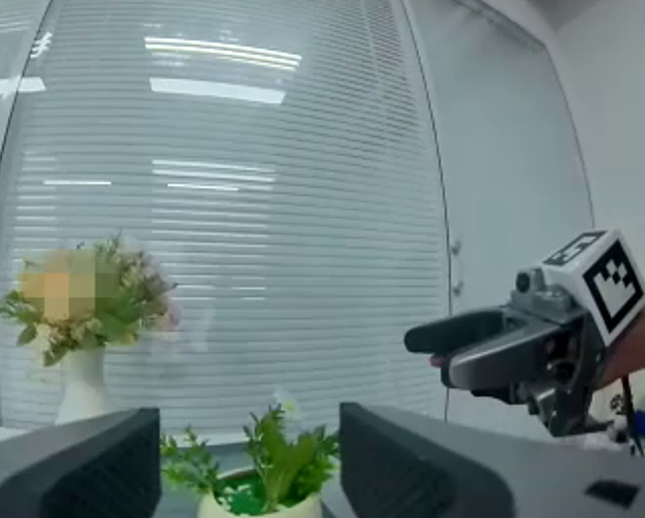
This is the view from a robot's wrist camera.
Q1. How far away from the viewer does the spot at pixel (150, 454) sit? (Unit: cm) No need to be exact. Spell it out.
A1. seven centimetres

Q2. Tell me how far into the scene the spot at pixel (73, 280) sits, measured from the camera. (Unit: cm) No need to be exact. Spell it out.
A2. twenty-four centimetres

Q3. Estimate the distance between the camera and the spot at pixel (27, 98). (Unit: cm) No need to be exact. Spell it out.
A3. thirty-eight centimetres

